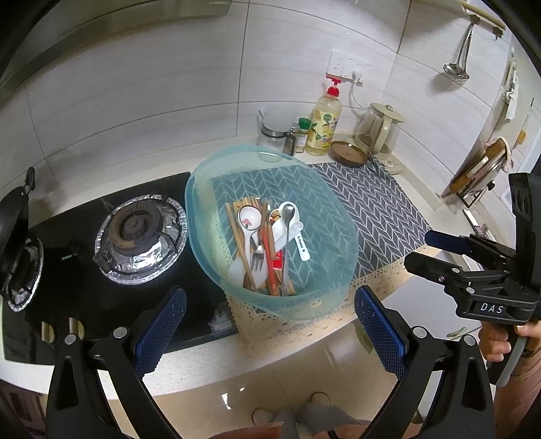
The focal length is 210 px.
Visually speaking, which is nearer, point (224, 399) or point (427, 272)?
point (427, 272)

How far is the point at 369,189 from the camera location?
0.574 metres

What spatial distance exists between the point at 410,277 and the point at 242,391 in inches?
35.92

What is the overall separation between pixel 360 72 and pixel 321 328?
0.749 m

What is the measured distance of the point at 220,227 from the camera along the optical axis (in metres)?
0.404

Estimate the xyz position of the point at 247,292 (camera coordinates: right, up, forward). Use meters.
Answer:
(-0.025, -0.070, 0.227)

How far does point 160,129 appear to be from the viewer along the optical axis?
447mm

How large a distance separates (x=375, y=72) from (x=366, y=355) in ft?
4.599

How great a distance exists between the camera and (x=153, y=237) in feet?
1.114

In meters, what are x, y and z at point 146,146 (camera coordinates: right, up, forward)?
(-0.338, 0.228, 0.461)

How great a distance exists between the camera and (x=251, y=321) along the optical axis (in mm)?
298

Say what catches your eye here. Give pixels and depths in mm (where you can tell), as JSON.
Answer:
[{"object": "fork", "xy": [259, 253], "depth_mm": 344}, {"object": "white measuring spoon", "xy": [303, 245], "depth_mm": 398}, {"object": "grey chevron placemat", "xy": [372, 203], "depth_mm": 536}, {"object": "metal spoon", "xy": [288, 211], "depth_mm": 411}, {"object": "black gas stove", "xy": [142, 233], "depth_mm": 337}, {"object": "see-through teal basin", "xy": [325, 203]}]

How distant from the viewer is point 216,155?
0.377 m

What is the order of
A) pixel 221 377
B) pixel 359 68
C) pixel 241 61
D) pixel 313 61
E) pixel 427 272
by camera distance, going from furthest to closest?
pixel 359 68 → pixel 313 61 → pixel 241 61 → pixel 221 377 → pixel 427 272

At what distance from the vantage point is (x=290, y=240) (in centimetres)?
38.3

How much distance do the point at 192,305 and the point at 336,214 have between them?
287 millimetres

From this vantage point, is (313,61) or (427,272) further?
(313,61)

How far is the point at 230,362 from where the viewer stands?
0.873 feet
